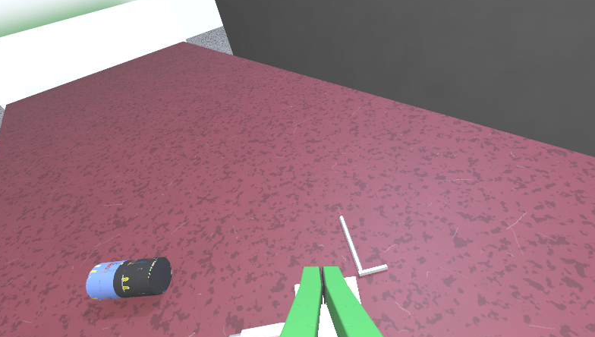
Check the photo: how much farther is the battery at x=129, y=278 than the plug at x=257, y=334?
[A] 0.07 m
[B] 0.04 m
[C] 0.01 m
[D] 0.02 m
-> B
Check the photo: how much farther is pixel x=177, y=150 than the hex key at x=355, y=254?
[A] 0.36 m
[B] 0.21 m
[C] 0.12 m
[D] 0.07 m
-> B
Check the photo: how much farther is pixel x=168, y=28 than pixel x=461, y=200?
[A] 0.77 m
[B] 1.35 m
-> A
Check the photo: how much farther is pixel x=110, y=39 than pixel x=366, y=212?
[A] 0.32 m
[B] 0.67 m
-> B
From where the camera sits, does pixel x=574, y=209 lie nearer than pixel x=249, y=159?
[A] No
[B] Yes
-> B
